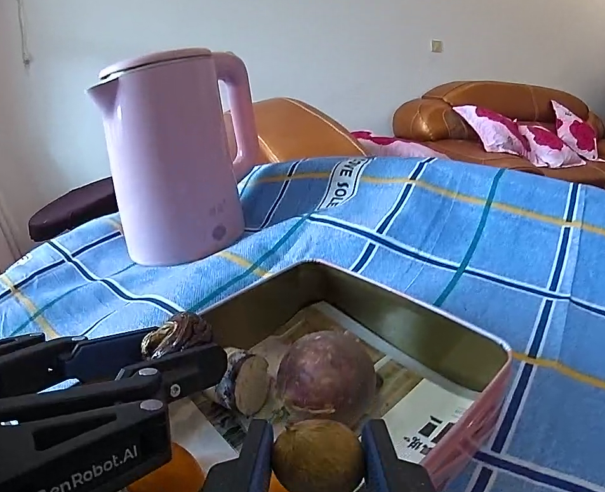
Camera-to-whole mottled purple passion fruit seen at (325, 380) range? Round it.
16cm.
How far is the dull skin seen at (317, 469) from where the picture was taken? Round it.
9cm.
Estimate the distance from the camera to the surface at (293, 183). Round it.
45cm.
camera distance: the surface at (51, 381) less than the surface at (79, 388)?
No.
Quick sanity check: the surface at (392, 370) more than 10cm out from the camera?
Yes.
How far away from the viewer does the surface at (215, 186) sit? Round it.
39cm.
